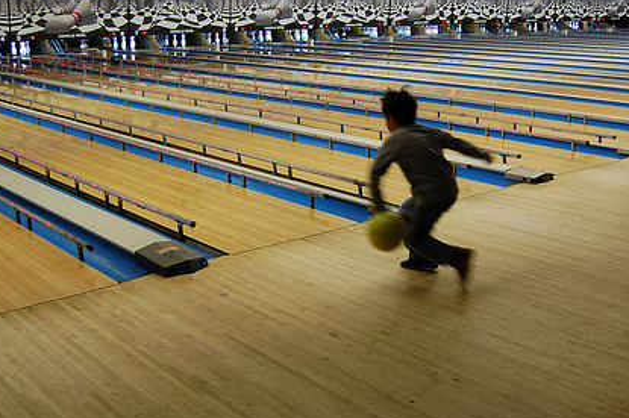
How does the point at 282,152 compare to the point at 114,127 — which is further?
the point at 114,127

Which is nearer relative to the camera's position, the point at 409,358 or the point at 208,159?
the point at 409,358

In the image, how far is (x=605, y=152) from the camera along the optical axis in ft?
22.8

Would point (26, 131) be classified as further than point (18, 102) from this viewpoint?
No

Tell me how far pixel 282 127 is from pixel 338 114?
1.60 meters

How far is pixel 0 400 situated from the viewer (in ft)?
7.94

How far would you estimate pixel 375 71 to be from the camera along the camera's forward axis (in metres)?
13.7

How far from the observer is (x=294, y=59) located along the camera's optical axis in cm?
1625

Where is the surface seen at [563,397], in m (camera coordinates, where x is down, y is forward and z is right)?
(0.60, 2.42, 0.80)

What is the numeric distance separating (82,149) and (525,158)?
13.5ft

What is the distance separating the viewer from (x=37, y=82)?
41.7 ft

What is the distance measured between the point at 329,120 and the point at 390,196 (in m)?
2.81

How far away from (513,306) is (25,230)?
2.94 meters

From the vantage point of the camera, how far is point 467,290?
133 inches

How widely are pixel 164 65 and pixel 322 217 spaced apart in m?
11.1

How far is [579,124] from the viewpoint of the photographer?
336 inches

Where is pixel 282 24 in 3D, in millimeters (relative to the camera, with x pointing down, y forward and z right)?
(-5506, 22019, -954)

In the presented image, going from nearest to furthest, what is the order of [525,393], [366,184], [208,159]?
[525,393] → [366,184] → [208,159]

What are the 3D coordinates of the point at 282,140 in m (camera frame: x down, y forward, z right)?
(-0.70, 7.55, -0.33)

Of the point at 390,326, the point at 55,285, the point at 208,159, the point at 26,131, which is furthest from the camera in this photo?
the point at 26,131

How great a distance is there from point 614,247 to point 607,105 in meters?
6.46

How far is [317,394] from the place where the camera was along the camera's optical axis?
2.46 metres

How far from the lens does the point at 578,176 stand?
18.6ft
